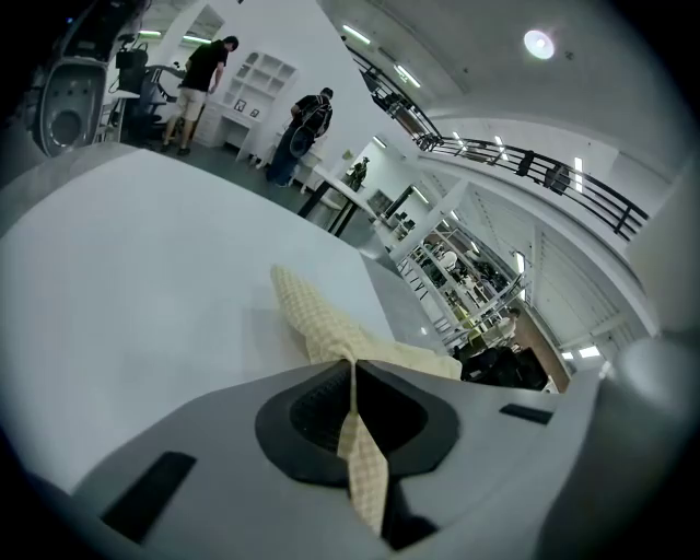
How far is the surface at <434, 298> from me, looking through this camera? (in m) Roughly 2.729 m from the viewpoint.
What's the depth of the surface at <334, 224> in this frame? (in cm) Maybe 197.5 cm.
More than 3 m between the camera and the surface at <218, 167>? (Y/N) N
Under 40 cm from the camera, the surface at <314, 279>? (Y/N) Y
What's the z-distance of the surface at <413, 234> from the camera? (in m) The surface at <413, 234> sits about 3.399 m away.
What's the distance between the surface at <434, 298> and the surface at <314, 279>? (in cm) Somewhere around 288.0 cm.
